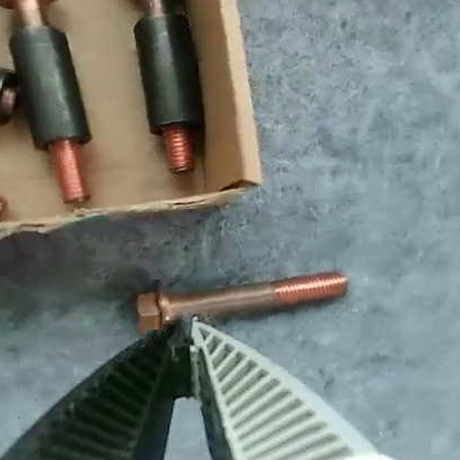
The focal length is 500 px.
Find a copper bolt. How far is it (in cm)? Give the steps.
Position in the image: (161, 308)
Endpoints: (138, 314), (345, 276)
Span in pixels = √((345 - 138)² + (314 - 276)²) = 210 px
True span ≈ 7.4 cm
Depth = focal length × true span / span in pixels = 500 × 7.4 / 210 = 17.6 cm
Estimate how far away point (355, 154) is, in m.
0.186
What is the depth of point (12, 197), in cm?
16.7
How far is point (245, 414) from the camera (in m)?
0.096
